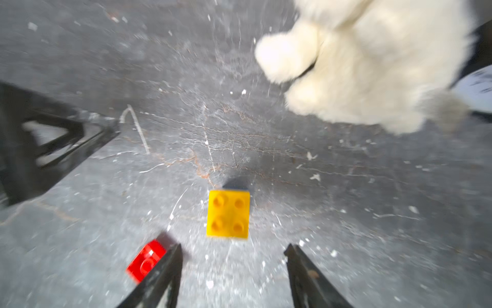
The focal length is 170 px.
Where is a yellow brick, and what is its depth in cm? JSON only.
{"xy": [228, 214], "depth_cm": 13.1}
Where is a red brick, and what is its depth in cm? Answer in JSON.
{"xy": [145, 260], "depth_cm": 18.3}
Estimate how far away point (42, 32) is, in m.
0.252
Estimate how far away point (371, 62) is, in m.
0.126
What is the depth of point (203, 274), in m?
0.198
